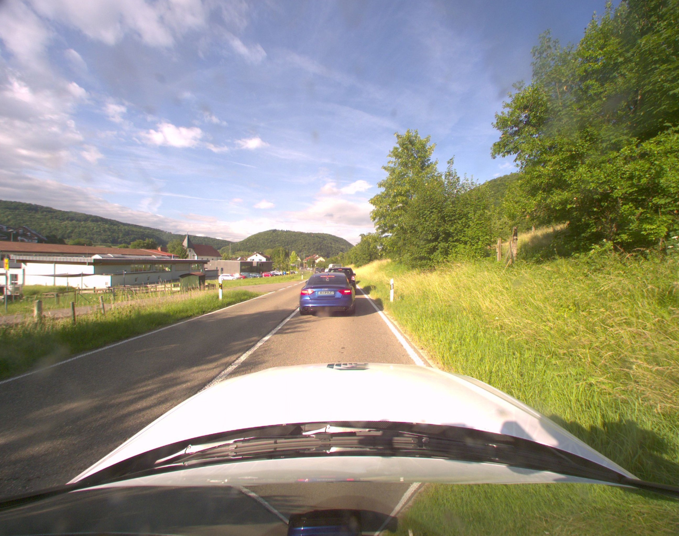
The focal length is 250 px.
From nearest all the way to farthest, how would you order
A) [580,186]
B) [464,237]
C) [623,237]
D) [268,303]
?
[580,186], [623,237], [268,303], [464,237]

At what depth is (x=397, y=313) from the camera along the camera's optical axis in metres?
7.77

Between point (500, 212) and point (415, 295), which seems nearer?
point (500, 212)

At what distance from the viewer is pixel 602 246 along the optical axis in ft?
20.7

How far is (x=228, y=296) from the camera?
12.1 metres

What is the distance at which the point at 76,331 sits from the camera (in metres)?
5.18

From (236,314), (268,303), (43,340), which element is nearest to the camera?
(43,340)

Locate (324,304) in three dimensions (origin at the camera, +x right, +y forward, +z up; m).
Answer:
(-0.59, 7.52, -1.10)

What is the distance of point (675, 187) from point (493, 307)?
15.1ft

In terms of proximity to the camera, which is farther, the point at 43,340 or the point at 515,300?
the point at 515,300

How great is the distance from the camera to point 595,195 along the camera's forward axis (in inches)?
267

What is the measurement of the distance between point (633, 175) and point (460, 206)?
38.7ft

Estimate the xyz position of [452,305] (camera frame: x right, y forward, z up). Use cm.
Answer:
(327, 765, -116)

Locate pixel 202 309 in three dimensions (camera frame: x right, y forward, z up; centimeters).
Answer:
(-507, 906, -150)

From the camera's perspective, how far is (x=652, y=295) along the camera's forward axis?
4382 millimetres

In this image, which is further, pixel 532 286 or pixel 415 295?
pixel 415 295

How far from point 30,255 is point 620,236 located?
7837 cm

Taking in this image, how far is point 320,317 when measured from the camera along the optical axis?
792 cm

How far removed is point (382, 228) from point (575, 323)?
24172 mm

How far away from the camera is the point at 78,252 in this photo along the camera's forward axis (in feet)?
187

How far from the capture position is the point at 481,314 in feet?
19.8

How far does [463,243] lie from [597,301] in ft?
46.3

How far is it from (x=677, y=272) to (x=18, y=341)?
1178 cm
